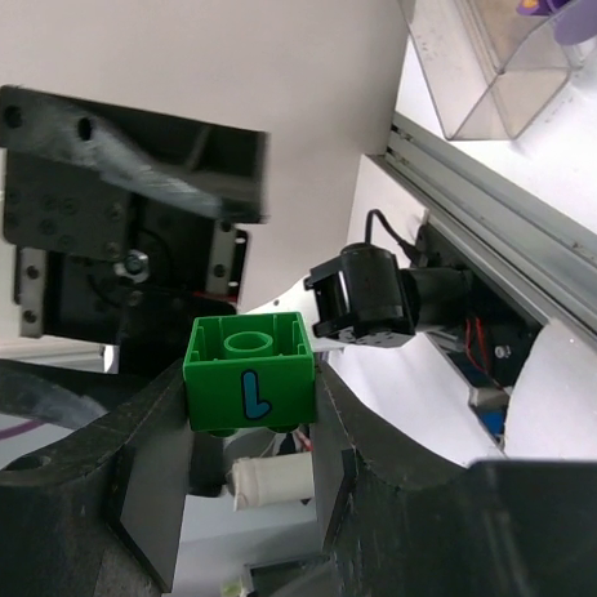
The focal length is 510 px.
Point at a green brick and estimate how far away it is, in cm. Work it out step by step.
Location: (249, 364)
Opposite edges: (185, 376), (313, 370)
Apparent size = √((313 − 185)² + (376 − 370)²) = 128 px
Actual size ≈ 3.1 cm
Depth = focal length × actual size / apparent size = 510 × 3.1 / 128 = 12.4 cm
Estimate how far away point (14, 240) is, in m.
0.207
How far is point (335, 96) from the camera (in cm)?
64.9
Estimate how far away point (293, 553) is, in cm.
286.5
